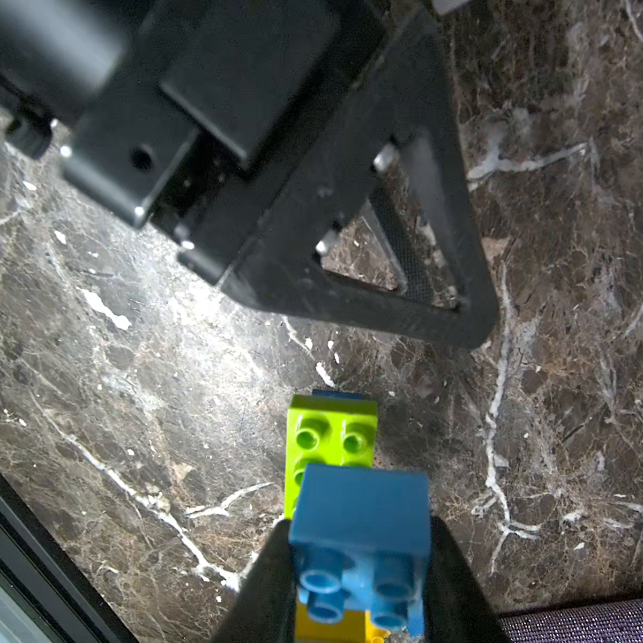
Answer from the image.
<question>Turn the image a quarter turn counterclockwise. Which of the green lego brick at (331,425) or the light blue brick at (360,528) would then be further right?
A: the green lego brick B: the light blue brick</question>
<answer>B</answer>
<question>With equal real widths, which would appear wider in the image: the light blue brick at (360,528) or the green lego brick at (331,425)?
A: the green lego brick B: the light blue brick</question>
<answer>B</answer>
